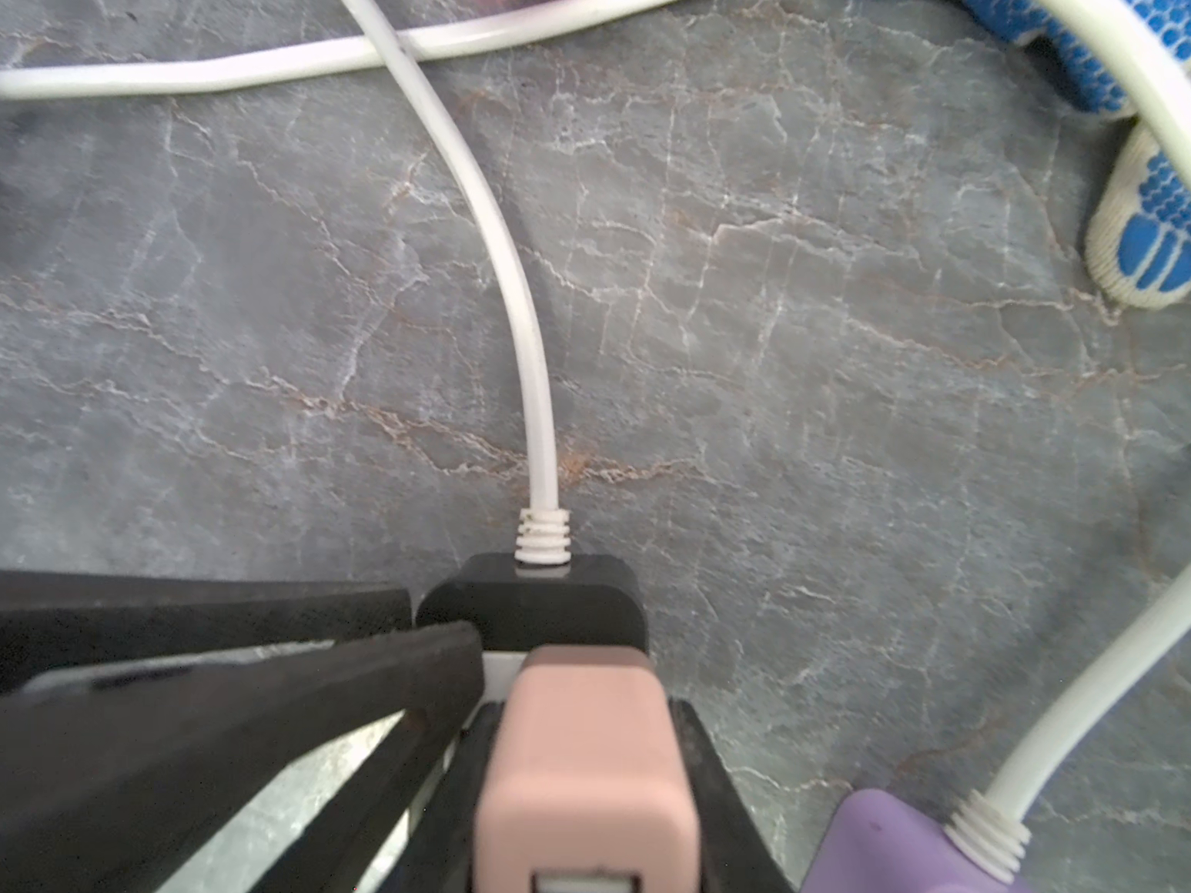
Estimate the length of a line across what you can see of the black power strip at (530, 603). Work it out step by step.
Actual size ≈ 4.5 cm
Opposite edges: (421, 603), (638, 603)
Apparent size = 638 − 421 = 217 px
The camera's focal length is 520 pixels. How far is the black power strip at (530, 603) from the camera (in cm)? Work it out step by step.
Depth = focal length × actual size / apparent size = 520 × 4.5 / 217 = 10.8 cm
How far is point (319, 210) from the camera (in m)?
0.15
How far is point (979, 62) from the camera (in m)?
0.14
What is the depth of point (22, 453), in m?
0.15
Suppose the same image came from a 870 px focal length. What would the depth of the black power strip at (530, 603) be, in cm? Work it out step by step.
Depth = focal length × actual size / apparent size = 870 × 4.5 / 217 = 18.0 cm
